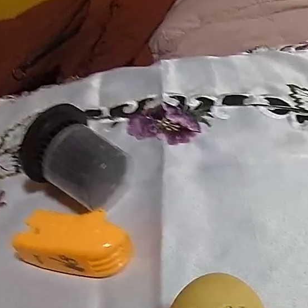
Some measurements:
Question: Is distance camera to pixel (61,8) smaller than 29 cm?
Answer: No

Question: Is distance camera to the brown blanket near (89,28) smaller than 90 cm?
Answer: Yes

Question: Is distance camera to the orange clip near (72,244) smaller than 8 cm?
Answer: No

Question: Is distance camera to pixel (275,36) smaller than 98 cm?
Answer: Yes

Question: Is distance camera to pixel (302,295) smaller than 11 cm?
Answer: No

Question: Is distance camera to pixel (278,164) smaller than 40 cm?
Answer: Yes

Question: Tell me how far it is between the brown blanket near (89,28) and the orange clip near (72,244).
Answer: 45.1 cm

